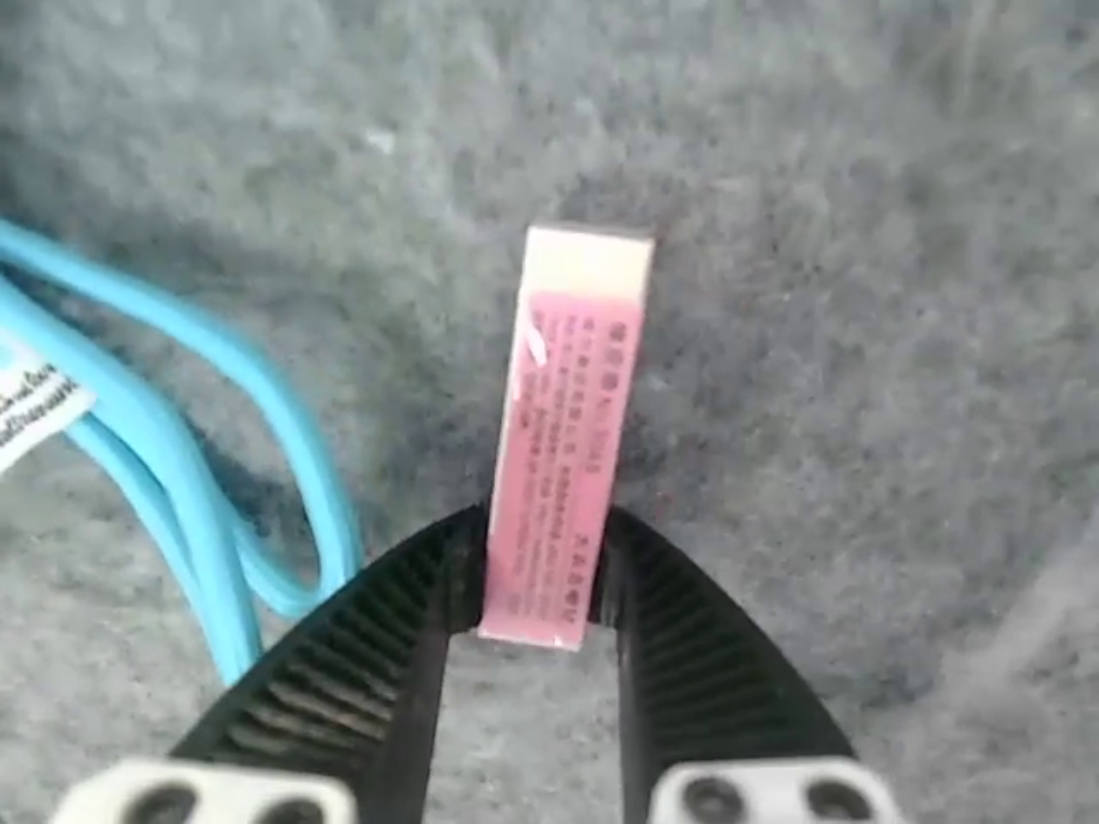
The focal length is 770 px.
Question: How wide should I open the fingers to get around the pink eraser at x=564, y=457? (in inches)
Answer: 0.6 in

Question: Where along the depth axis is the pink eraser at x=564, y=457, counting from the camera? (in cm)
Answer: 10.7 cm

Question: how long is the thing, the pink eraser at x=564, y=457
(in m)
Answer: 0.062 m

